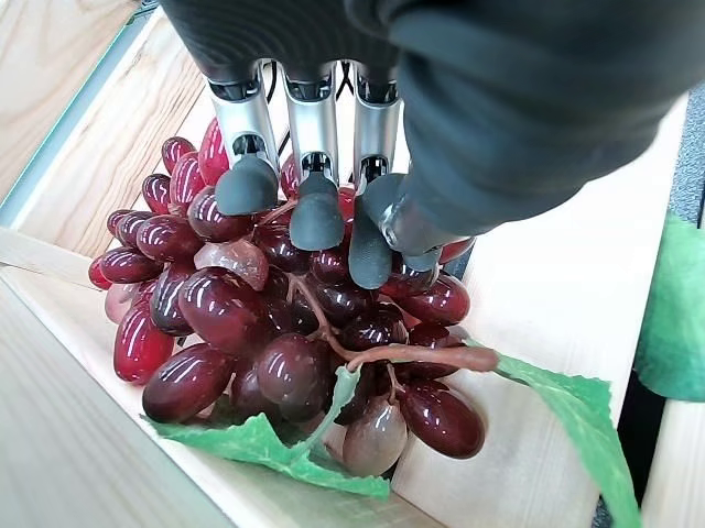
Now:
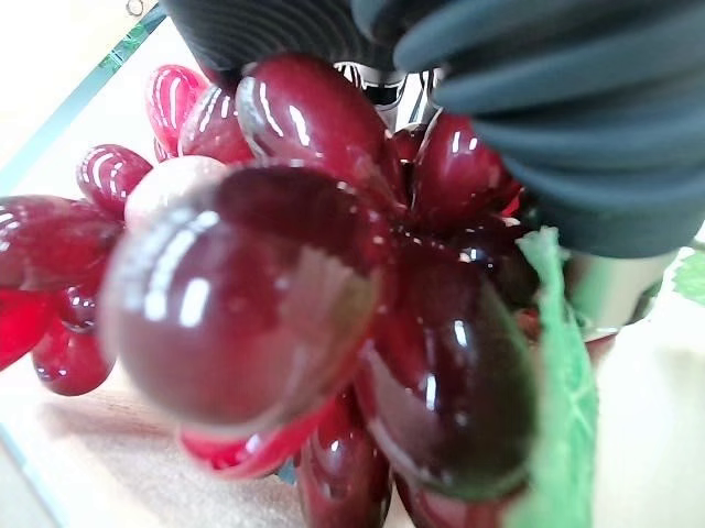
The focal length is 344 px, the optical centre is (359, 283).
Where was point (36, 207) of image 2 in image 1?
[98, 266]
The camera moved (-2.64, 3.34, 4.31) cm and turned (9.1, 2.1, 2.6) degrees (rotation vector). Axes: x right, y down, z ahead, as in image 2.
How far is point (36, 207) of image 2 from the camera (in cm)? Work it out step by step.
Match in image 1: (98, 266)
Lens distortion: small
Corrected for the turn = (98, 266) rotated by (-9.1, -2.1, -2.6) degrees = (76, 334)
Parallax in y = 334 - 207 = 127 px
Pixels from centre = 334 - 283 = 51 px
Depth = (focal length * move down - pixels from centre * move ahead) / parallax = (344 * 3.34 - 51 * 4.31) / 127 = (1148.96 - 219.81) / 127 = 929.15 / 127 = 7.3 cm
